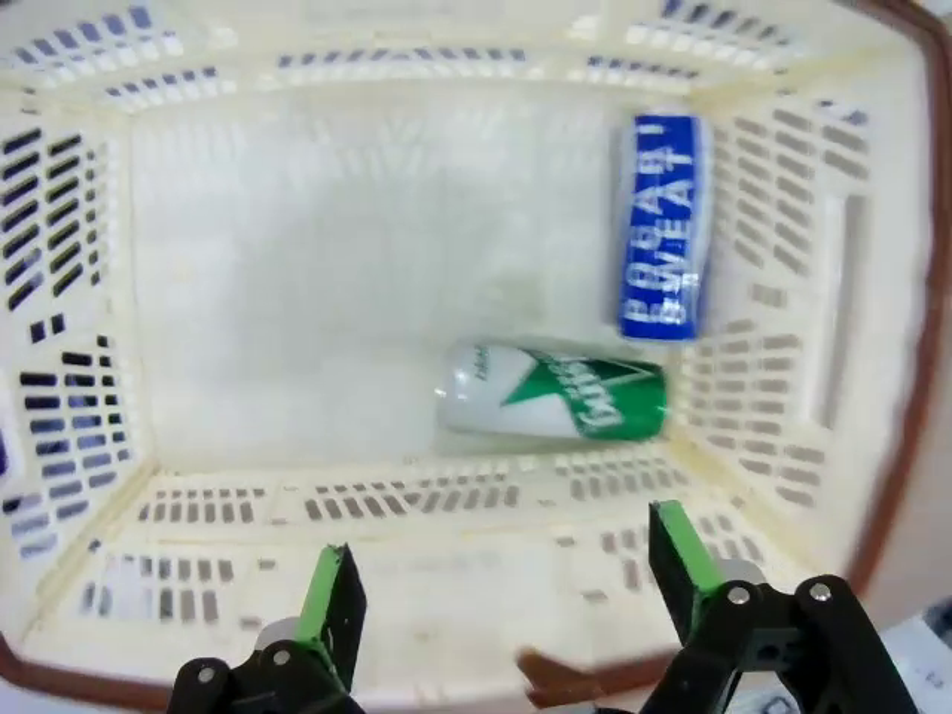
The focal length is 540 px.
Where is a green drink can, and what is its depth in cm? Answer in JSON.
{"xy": [554, 393], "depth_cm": 29.7}
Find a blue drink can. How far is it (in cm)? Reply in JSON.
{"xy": [665, 246], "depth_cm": 27.9}
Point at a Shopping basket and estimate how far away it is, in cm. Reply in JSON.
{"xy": [284, 253], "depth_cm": 29.7}
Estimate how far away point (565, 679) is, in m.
0.17
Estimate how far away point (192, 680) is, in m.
0.08
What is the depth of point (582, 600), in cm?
21.2
